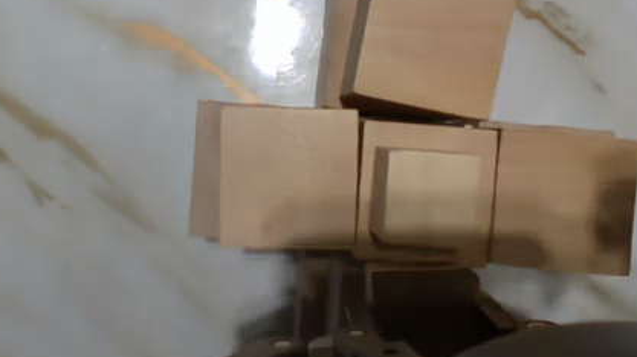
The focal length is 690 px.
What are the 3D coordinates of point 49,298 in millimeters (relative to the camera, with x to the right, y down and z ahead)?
(-135, 60, 348)

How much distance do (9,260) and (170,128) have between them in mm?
104

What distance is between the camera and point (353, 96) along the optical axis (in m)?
0.25

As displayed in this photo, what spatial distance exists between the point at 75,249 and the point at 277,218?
15.3 centimetres

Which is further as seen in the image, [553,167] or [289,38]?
[289,38]

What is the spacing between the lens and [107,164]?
345 millimetres

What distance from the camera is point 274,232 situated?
9.50 inches

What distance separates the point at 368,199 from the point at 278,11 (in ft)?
0.46

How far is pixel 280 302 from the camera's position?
35.5 cm

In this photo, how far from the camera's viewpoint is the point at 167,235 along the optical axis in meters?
0.35

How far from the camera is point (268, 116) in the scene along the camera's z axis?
0.784ft

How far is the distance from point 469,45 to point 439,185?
57 millimetres

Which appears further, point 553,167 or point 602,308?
point 602,308

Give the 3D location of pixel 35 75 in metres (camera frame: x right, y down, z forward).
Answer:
(-0.141, -0.051, 0.341)

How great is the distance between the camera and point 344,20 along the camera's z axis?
28.7cm

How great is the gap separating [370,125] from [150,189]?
14.9 centimetres

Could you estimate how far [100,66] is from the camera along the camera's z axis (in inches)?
13.47

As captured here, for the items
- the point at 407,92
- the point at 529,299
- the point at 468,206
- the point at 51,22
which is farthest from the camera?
the point at 529,299

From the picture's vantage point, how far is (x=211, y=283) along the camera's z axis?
352 mm

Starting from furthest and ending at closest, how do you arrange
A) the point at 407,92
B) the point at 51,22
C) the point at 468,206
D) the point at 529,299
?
the point at 529,299 → the point at 51,22 → the point at 407,92 → the point at 468,206

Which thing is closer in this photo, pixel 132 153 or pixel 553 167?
pixel 553 167

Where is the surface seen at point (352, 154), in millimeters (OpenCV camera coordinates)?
(12, -8, 241)

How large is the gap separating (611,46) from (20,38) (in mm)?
298
